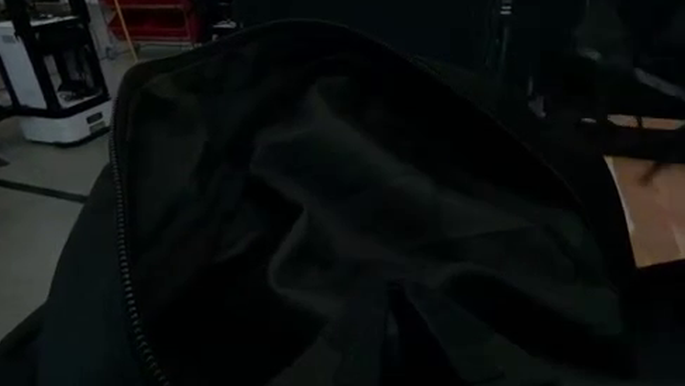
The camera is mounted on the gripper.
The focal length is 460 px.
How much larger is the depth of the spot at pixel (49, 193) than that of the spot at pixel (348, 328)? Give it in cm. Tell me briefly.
By about 244.1 cm.

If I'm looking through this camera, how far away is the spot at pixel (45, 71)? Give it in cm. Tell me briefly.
Around 298.1 cm.

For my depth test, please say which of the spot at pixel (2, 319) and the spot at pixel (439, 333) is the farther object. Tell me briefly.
The spot at pixel (2, 319) is the farther one.

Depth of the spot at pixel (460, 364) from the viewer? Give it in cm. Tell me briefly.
6.2 cm or so.

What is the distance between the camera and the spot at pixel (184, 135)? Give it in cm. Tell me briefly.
The camera is 21.7 cm from the spot at pixel (184, 135).

